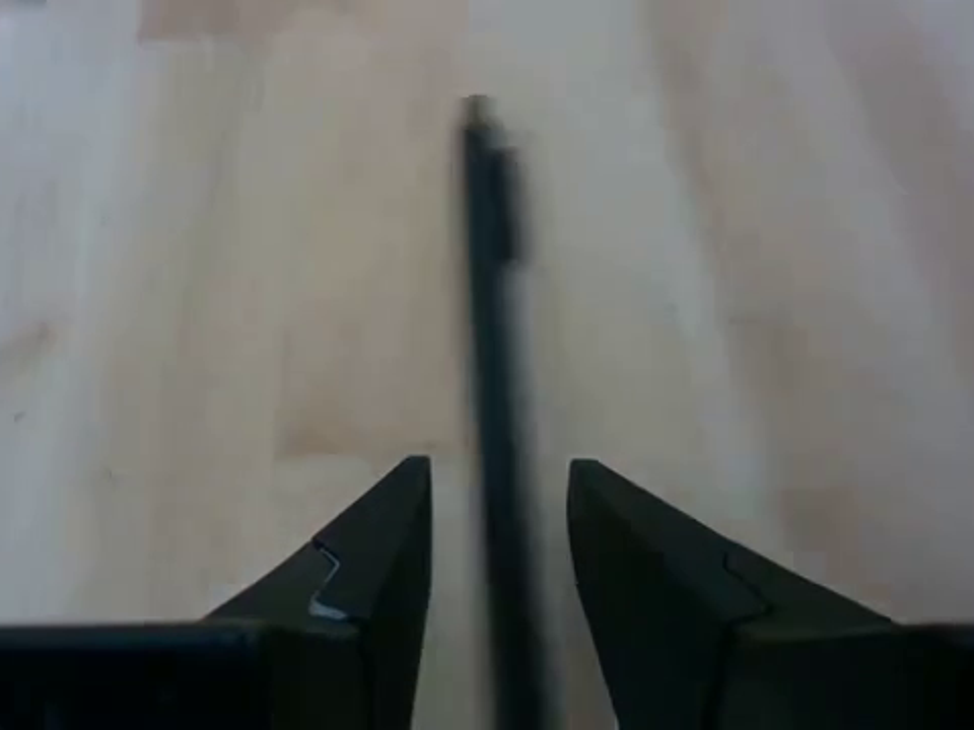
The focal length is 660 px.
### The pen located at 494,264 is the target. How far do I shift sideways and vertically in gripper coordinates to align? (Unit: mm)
2 millimetres to the right, 26 millimetres up

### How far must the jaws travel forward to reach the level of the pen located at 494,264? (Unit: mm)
about 59 millimetres

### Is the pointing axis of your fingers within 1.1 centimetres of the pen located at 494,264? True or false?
false

